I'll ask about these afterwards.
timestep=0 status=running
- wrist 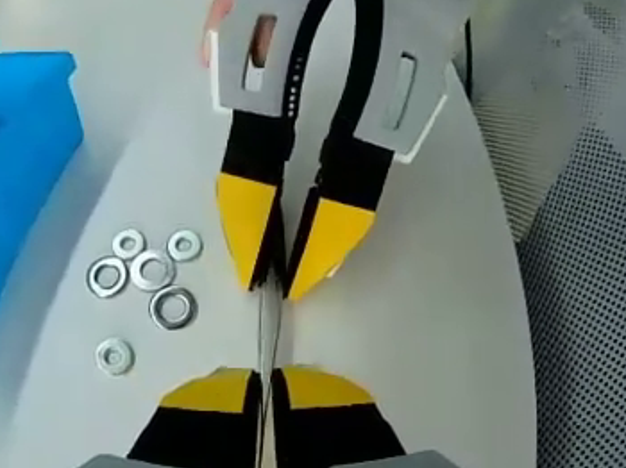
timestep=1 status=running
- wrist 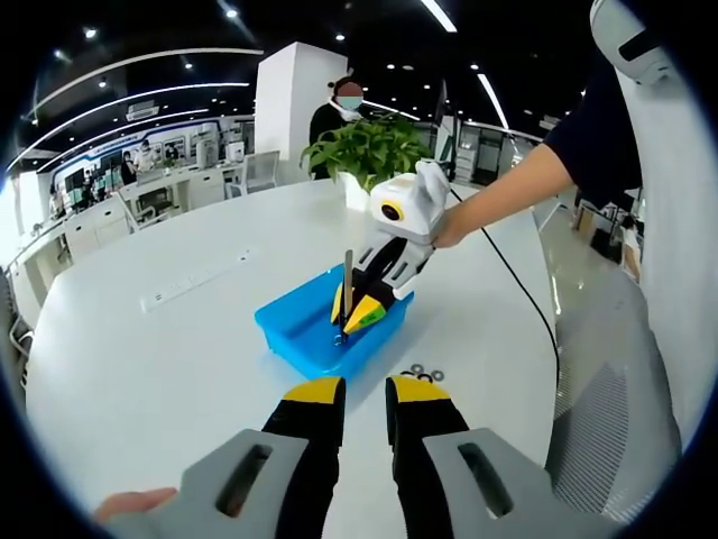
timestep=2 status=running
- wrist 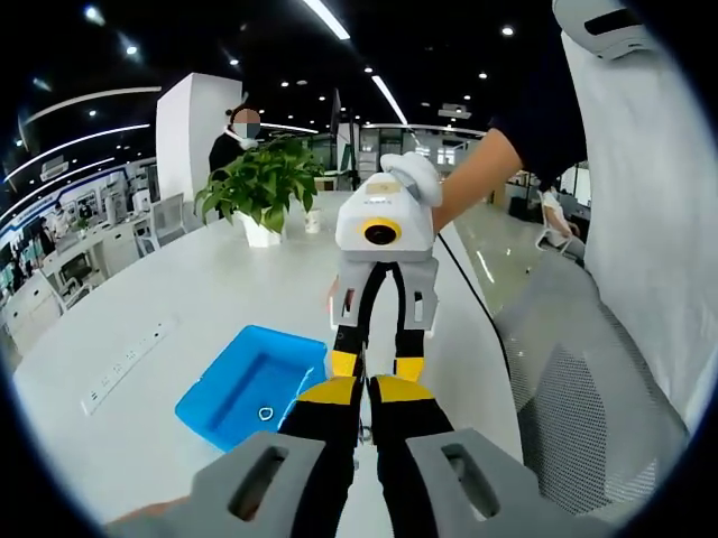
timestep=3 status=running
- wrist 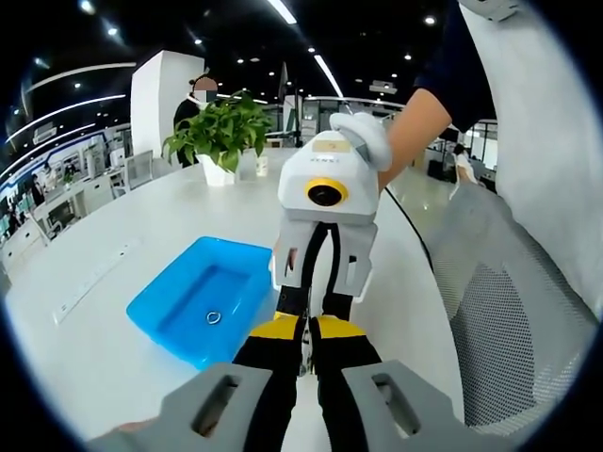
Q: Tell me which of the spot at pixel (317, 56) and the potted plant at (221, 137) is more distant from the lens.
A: the spot at pixel (317, 56)
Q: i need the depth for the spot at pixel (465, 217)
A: ~10.7 inches
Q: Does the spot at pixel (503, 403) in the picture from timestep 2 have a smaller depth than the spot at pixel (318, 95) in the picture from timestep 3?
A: yes
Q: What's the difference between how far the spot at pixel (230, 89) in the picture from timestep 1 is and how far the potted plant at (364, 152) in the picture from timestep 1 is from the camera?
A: ~112.7 inches
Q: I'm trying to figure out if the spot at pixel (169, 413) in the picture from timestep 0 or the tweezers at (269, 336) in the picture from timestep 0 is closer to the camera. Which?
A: the spot at pixel (169, 413) in the picture from timestep 0
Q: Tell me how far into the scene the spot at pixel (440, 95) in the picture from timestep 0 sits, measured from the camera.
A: ~4.6 inches
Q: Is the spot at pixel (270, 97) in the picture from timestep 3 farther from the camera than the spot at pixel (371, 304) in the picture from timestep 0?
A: yes
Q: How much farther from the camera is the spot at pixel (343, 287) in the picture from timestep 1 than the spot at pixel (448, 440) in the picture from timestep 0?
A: 5.1 inches
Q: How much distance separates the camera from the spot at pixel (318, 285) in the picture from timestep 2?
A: ~19.5 inches
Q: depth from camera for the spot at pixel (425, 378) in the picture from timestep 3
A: ~5.2 inches
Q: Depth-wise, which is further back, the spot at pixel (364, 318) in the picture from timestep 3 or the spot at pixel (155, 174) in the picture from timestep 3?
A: the spot at pixel (155, 174) in the picture from timestep 3
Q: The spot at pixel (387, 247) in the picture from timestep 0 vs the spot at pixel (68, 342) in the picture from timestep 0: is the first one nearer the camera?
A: no
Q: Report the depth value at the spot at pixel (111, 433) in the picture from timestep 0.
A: ~4.4 inches
